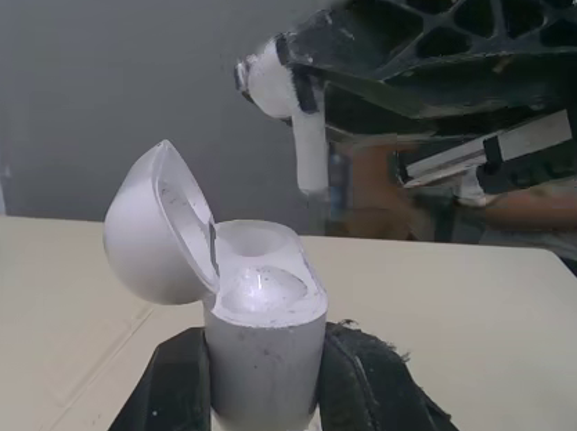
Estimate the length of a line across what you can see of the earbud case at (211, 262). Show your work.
True span ~ 5.1 cm
Edge pixels: (138, 158), (314, 408)
Span in pixels = sqrt((314 - 138)**2 + (408 - 158)**2) = 306 px
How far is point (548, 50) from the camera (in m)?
0.089
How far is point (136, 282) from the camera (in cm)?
8.7
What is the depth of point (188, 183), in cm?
9.7
